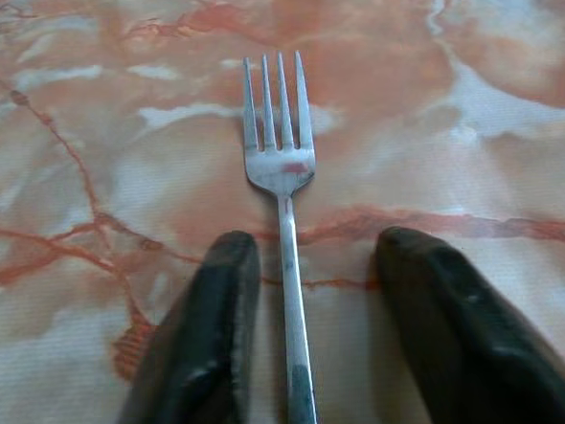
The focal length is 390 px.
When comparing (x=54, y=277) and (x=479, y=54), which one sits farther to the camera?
(x=479, y=54)

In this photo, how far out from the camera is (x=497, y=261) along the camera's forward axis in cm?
10.5

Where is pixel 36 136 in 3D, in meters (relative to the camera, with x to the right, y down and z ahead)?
(-0.093, -0.029, 0.143)

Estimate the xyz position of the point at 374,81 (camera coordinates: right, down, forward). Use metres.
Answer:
(0.036, -0.051, 0.150)

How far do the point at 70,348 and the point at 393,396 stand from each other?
0.080 m

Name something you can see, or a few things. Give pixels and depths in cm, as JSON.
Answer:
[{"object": "silver fork", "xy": [282, 161], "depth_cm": 12.7}]

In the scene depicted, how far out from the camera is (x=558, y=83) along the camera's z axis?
5.70 inches

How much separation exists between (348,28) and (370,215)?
102mm

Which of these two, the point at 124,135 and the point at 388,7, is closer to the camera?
the point at 124,135

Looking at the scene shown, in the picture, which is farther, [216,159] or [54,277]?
[216,159]

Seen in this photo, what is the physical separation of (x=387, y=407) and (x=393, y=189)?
6.3 centimetres

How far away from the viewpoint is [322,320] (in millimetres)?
97

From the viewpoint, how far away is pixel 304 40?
16.9 centimetres

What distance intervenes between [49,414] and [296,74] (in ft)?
0.446

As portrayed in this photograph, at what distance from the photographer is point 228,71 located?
0.521ft

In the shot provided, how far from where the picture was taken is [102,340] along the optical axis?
0.098 m

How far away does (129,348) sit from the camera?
9.6 centimetres

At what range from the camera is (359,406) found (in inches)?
3.35
